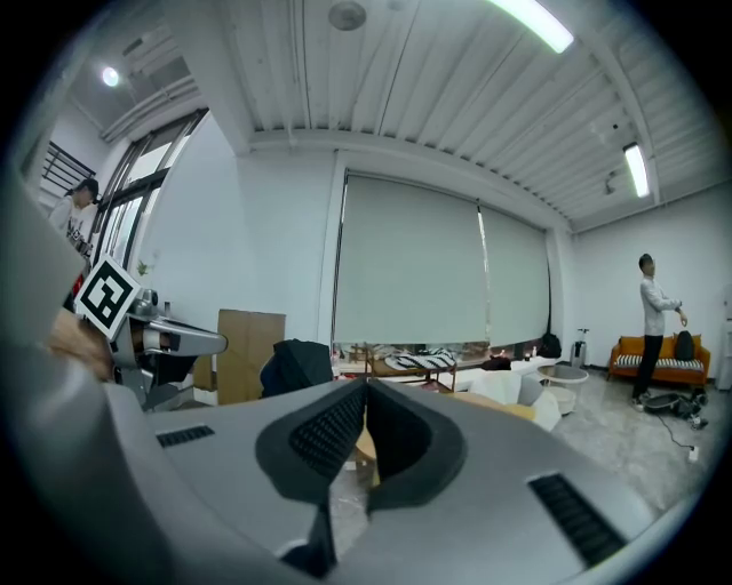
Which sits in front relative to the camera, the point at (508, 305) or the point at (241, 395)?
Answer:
The point at (241, 395)
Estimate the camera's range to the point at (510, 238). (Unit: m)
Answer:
About 2.00 metres
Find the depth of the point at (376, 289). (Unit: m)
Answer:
About 1.62 metres
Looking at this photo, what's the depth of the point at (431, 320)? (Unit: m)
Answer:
About 1.68 metres
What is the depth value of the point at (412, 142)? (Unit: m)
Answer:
About 1.52 metres
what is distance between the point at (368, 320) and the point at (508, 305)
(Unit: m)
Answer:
About 1.85 metres
